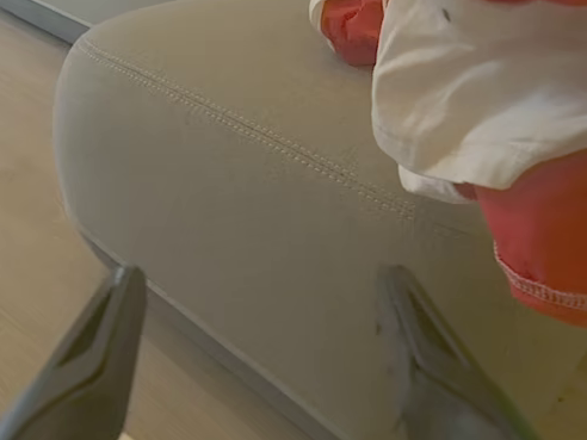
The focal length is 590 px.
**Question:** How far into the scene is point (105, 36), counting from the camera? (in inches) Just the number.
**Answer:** 23.3

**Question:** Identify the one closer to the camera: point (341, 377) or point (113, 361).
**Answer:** point (113, 361)

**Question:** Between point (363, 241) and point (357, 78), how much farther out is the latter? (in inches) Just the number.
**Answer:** 3.1

